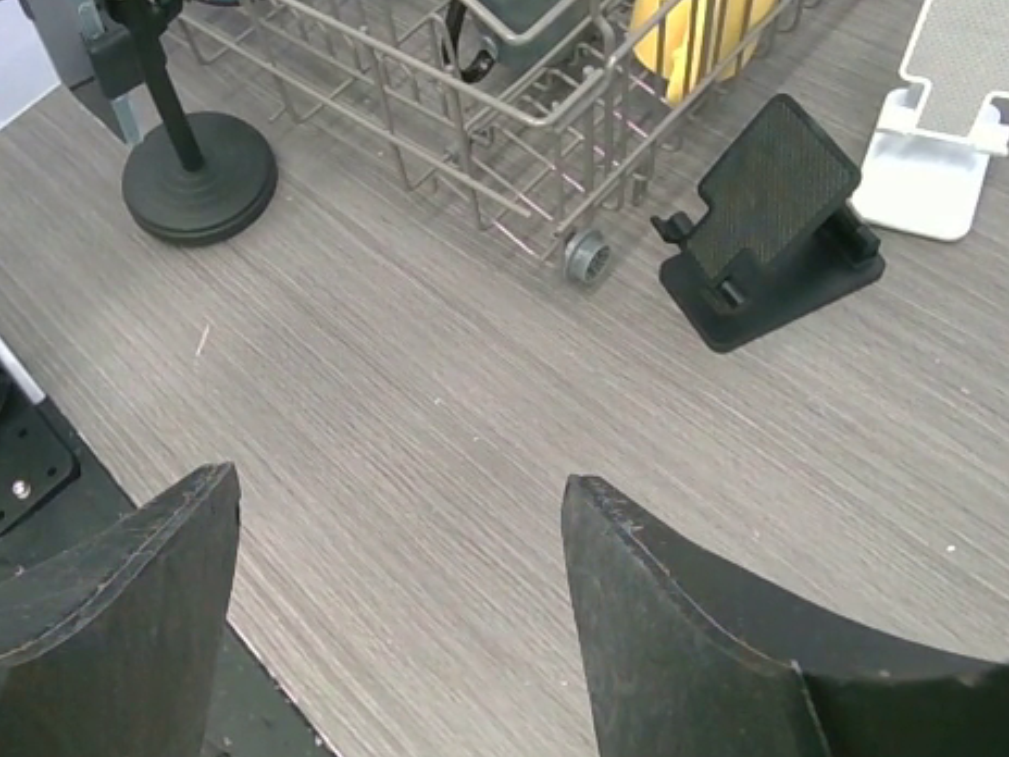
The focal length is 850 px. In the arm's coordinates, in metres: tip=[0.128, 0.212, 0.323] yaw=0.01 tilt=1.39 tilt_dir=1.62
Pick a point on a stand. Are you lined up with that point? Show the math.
Stand: pixel (779, 249)
Where the gripper would land, going straight down: (534, 729)
Offset right in the image ≈ 0.143 m
Offset up in the image ≈ 0.214 m
Image right, in the arm's axes = (cos(yaw), sin(yaw)) = (cos(0.01), sin(0.01)) = (1.000, 0.010)
Image up, in the arm's axes = (-sin(yaw), cos(yaw)) = (-0.010, 1.000)
Move = offset right × image right + offset up × image up = 0.143 × (1.000, 0.010) + 0.214 × (-0.010, 1.000) = (0.141, 0.215) m
New position = tip + move = (0.128, 0.212) + (0.141, 0.215) = (0.269, 0.427) m
Length of the move = √(0.141² + 0.215²) = 0.257 m
Lined up (within 0.02 m)? 0.257 ≥ 0.02, so no
